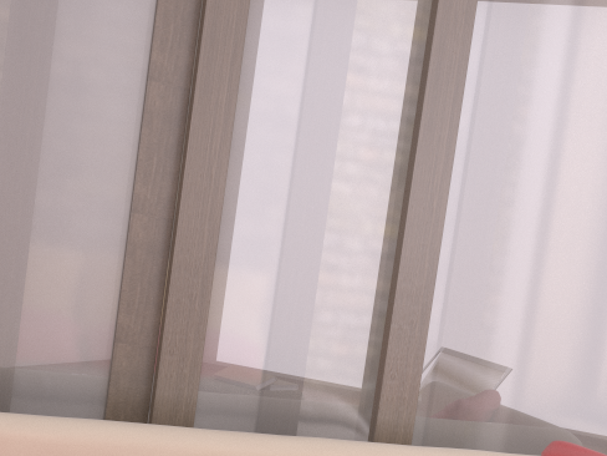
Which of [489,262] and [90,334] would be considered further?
[489,262]

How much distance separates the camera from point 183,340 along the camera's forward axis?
2523 millimetres

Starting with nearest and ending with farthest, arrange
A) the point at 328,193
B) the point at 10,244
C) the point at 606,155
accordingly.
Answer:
the point at 10,244, the point at 328,193, the point at 606,155

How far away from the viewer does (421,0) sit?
2.69 metres

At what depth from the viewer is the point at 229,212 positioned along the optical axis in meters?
2.56

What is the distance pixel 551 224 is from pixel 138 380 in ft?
3.57

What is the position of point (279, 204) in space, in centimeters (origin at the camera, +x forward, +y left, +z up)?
(260, 6, 5)

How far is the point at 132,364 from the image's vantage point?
2530mm

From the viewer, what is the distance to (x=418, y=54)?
270cm

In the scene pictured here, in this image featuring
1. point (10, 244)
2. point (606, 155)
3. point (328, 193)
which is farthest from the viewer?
point (606, 155)

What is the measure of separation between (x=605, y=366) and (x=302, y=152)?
38.2 inches

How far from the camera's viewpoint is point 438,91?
2650mm

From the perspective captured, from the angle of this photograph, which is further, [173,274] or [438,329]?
[438,329]

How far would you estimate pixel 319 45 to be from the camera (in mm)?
2616

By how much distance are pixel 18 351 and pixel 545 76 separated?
1.42 metres

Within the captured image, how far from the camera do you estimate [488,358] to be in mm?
2734

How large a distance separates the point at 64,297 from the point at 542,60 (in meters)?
1.28

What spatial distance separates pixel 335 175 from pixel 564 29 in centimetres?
67

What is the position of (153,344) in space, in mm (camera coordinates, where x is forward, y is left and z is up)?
(2544, 349, -270)

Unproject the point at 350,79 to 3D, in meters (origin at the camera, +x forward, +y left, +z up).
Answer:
(2.64, -0.11, 0.35)

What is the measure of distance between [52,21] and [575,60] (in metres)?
1.26

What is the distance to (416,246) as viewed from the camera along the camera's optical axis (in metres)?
2.65

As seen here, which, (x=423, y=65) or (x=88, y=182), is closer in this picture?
(x=88, y=182)
